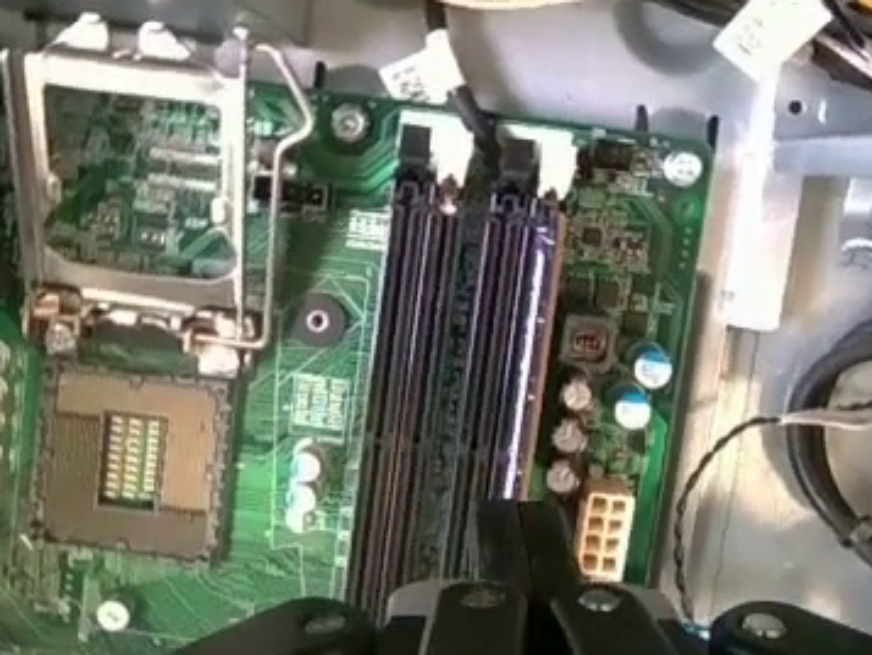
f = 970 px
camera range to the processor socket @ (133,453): 21 cm.
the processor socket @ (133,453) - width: 4 cm.
